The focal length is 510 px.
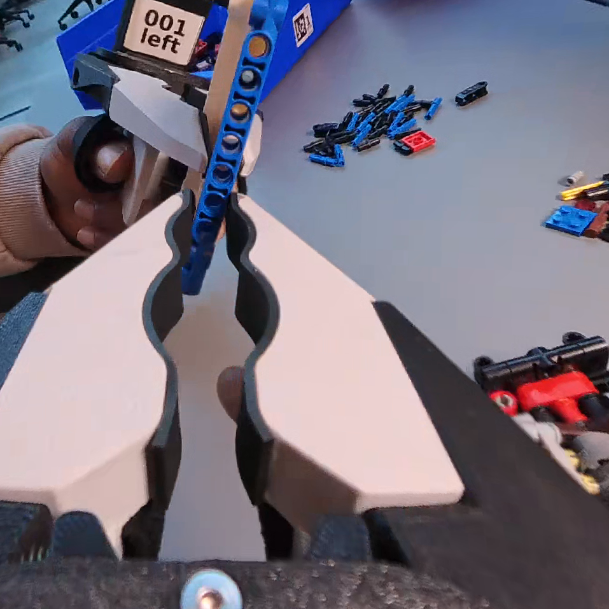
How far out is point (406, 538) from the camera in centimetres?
6.6

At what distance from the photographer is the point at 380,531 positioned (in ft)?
0.220

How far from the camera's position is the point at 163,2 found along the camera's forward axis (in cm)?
24.9

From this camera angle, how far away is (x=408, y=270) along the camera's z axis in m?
0.284

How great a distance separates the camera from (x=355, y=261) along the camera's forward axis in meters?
0.297

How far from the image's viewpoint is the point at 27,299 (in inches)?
3.40

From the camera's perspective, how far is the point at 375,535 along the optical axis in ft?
0.220

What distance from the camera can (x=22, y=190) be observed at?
0.967ft

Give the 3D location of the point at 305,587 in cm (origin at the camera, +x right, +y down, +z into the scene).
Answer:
(-0.1, 2.7, 5.5)

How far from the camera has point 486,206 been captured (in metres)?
0.306
